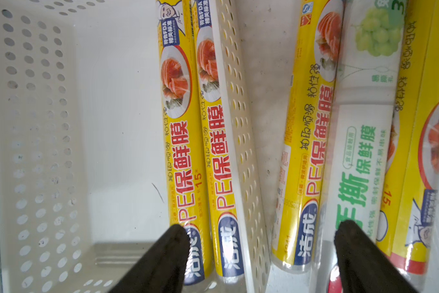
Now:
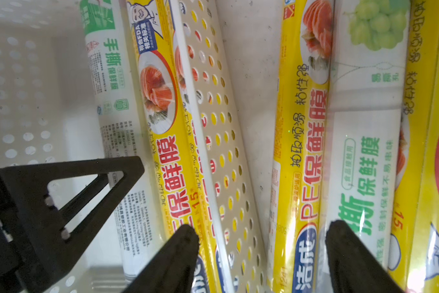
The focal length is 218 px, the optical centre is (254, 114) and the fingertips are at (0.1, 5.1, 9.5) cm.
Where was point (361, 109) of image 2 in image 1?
[362, 102]
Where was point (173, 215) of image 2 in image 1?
[178, 191]
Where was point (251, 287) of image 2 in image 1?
[256, 253]
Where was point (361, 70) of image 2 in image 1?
[363, 71]
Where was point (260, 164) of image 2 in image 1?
[268, 151]
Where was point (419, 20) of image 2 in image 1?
[410, 35]
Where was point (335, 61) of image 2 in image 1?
[342, 63]
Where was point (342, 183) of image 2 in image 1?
[343, 163]
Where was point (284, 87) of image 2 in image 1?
[297, 82]
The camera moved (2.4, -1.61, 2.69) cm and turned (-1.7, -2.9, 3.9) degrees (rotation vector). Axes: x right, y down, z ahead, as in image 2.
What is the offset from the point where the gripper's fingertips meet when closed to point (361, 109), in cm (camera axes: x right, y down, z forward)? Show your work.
In image 1: (362, 102)
Lens distortion: small, but non-square pixels can throw off triangulation
Estimated depth ≈ 14.0 cm
Right of the camera = (x − centre x) × depth / focal length = (361 − 254) × 14.0 / 218 = 6.9 cm
Down from the camera = (y − centre y) × depth / focal length = (109 − 114) × 14.0 / 218 = -0.3 cm
Offset = (right, down, depth) − fingertips = (6.9, -0.3, 14.0) − (0.1, 5.1, 9.5) = (6.8, -5.4, 4.5) cm
If I closed now, would that point be between the fingertips? no
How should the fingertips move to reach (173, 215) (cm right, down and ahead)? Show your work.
In image 1: (178, 191)
Lens distortion: small
With the camera's turn undone = (178, 191) rotated by (1.7, 2.9, -3.9) degrees = (196, 187)
Shift in y = 187 − 215 = -28 px
Pixels from centre = 187 − 114 = 73 px
Depth = (focal length × move down − pixels from centre × move ahead) / shift = (218 × (-1.61) − 73 × 2.69) / (-28) = (-350.98 − 196.37) / (-28) = -547.35 / (-28) = 19.5 cm
Right of the camera ≈ -7.3 cm
Down from the camera ≈ 8.4 cm
Offset = (right, down, depth) − fingertips = (-7.3, 8.4, 19.5) − (0.1, 5.1, 9.5) = (-7.4, 3.3, 10.0) cm
If I closed now, would that point be between the fingertips? no
